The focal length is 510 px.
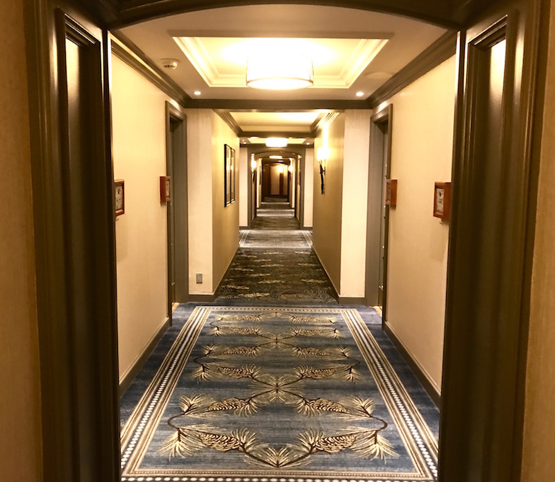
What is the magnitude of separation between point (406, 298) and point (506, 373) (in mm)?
2934

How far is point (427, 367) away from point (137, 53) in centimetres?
321

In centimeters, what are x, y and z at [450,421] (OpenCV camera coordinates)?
(71, 74, 210)

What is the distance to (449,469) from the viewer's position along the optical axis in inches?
82.9

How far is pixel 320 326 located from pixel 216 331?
43.9 inches

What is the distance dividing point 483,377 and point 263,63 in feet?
9.71

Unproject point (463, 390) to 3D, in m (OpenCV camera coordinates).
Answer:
(0.75, 0.60, 2.06)

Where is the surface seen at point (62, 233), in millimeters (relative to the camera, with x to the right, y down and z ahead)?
(-702, -25, 1672)

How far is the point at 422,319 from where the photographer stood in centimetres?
406

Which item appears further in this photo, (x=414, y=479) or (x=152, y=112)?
(x=152, y=112)

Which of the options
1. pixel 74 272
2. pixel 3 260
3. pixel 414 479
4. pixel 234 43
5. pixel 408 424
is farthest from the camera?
pixel 234 43

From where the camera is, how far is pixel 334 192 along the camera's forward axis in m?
7.37

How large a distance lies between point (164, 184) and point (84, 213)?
3.13 m

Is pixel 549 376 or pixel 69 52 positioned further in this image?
pixel 69 52

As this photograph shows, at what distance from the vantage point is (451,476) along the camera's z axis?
2098 millimetres

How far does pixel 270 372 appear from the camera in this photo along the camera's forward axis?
422cm

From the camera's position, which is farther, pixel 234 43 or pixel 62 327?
pixel 234 43

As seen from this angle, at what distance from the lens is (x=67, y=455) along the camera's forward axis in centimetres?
172

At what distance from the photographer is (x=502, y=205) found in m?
1.70

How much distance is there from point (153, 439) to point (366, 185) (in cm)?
416

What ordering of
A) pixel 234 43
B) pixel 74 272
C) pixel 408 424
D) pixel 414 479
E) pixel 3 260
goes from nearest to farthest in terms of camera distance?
1. pixel 3 260
2. pixel 74 272
3. pixel 414 479
4. pixel 408 424
5. pixel 234 43

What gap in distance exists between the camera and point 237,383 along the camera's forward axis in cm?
398

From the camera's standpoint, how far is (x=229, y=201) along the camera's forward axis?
8.48 metres
